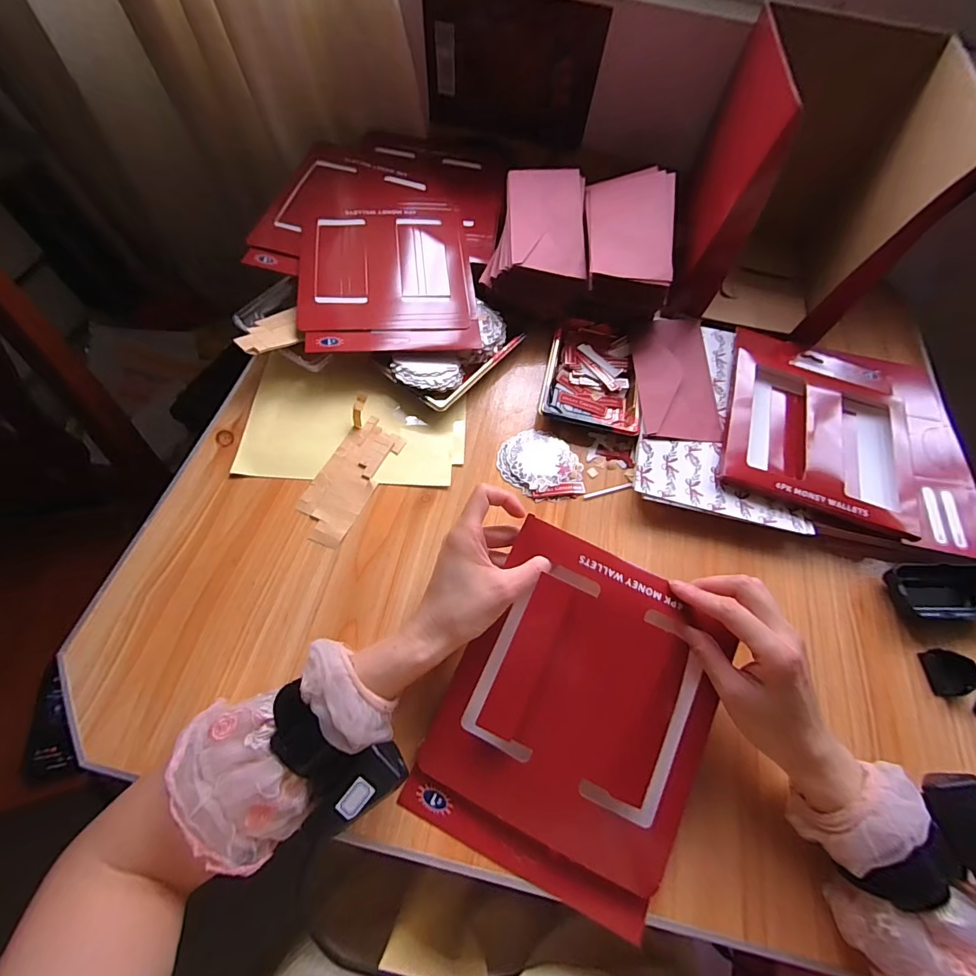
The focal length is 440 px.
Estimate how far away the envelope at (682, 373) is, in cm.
51.2
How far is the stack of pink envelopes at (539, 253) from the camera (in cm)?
56.0
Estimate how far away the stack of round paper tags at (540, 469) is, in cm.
47.4
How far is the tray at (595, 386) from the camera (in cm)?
52.2
